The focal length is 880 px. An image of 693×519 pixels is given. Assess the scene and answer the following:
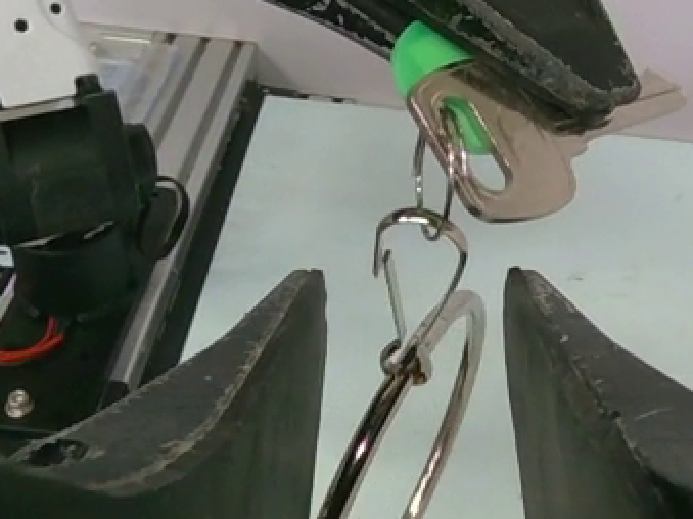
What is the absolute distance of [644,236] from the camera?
0.611m

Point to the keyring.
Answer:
(350,475)

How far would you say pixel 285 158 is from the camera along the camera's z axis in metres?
0.655

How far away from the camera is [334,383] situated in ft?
1.676

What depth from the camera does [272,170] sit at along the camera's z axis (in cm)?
64.4

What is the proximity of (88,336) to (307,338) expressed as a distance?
0.420m

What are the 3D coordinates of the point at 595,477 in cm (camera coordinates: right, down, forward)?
(2.2, 1.9, 7.6)

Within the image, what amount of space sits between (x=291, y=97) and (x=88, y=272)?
325mm

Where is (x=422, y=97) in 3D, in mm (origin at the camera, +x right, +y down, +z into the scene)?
(10, -22, 116)

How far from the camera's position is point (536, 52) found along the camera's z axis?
11.8 cm

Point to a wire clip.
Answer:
(420, 250)

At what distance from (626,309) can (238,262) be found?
252mm

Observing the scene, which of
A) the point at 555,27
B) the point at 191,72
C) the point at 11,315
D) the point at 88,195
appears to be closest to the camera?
the point at 555,27

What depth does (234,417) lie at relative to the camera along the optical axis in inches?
3.40

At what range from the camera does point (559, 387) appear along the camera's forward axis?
0.095 meters

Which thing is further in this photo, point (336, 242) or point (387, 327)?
point (336, 242)

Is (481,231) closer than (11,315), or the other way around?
(11,315)

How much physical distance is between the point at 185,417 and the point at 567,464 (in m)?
0.038

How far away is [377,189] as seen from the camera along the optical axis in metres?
0.634
